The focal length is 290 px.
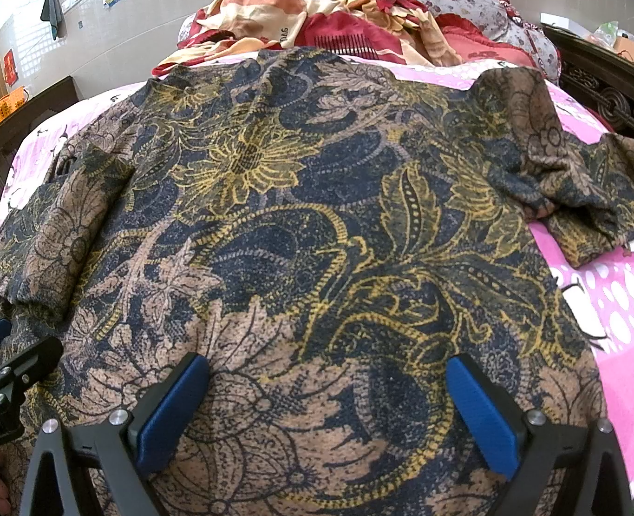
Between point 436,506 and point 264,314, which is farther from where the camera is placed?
point 264,314

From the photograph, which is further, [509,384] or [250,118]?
[250,118]

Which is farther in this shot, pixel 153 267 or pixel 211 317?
pixel 153 267

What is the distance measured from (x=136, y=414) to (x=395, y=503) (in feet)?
0.289

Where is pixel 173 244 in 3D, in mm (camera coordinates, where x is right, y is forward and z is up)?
(-82, 149, 9)

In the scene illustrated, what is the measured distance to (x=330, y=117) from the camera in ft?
0.645

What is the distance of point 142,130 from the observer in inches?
8.64

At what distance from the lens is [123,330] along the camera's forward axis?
11.5 centimetres

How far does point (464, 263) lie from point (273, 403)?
4.16 inches

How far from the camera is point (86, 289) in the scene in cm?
13.3

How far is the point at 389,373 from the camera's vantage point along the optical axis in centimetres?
9.9

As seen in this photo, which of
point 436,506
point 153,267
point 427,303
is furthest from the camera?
point 153,267

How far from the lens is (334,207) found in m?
0.150

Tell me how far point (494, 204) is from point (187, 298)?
17.7 centimetres

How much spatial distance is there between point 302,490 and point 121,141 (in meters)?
0.314

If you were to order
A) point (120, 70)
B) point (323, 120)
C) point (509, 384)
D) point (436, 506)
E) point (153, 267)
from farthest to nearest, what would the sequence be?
1. point (120, 70)
2. point (323, 120)
3. point (153, 267)
4. point (509, 384)
5. point (436, 506)

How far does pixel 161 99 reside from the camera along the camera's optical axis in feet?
0.738

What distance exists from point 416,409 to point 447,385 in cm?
1.6

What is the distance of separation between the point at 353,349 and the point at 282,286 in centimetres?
4.2

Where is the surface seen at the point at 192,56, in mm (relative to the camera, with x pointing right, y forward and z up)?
(-229, 391, 374)

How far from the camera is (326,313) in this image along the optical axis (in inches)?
4.58

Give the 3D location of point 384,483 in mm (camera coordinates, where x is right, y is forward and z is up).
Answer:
(22, 73, -76)

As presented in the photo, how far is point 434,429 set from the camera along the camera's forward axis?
83 millimetres
